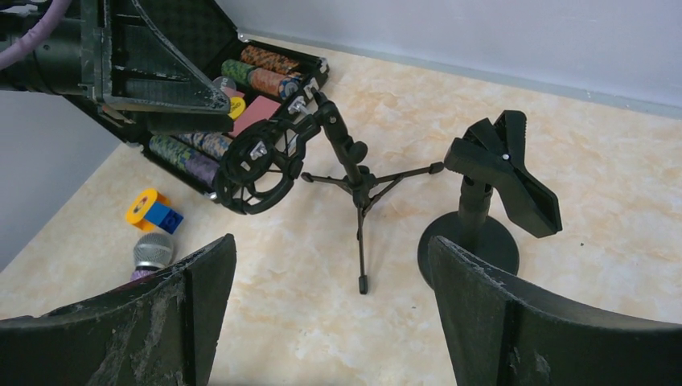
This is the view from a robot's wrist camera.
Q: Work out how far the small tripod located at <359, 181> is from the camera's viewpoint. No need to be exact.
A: About 393mm.
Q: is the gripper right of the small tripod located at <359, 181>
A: No
